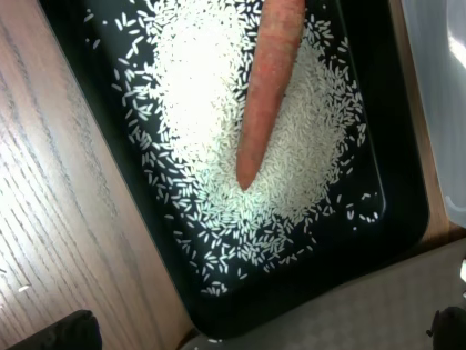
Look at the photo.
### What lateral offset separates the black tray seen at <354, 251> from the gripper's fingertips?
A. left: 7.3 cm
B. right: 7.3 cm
B. right: 7.3 cm

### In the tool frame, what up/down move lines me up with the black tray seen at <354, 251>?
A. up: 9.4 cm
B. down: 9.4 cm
B. down: 9.4 cm

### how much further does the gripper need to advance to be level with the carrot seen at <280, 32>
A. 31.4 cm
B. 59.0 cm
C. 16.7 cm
C. 16.7 cm

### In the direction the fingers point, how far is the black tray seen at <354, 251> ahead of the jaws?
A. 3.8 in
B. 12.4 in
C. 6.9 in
C. 6.9 in

